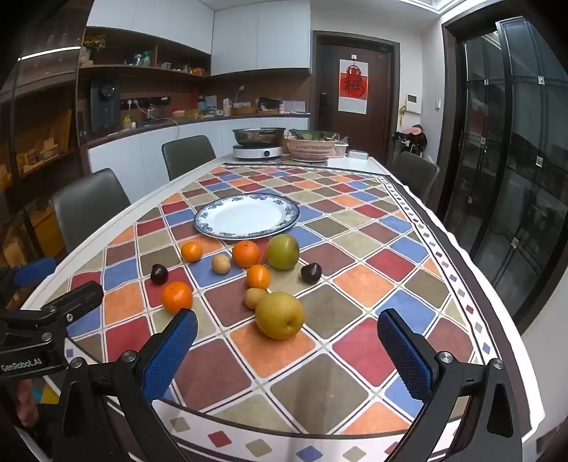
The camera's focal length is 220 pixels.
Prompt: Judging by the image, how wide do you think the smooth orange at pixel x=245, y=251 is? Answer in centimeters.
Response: 3.9 cm.

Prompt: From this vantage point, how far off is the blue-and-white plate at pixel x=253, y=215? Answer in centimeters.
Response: 45.4 cm.

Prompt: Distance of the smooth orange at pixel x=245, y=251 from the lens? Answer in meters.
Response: 0.302 m.

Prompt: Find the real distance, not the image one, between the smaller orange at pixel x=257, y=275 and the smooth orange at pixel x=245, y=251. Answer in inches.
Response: 2.0 in.

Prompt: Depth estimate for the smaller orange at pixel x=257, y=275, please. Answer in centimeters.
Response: 26.6 cm.

